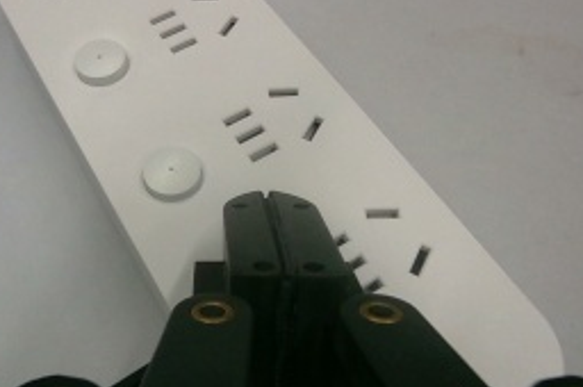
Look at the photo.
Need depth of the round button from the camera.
Looks like 4.7 inches.
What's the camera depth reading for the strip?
The depth is 5.0 inches.
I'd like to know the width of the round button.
I'd put it at 0.6 inches.
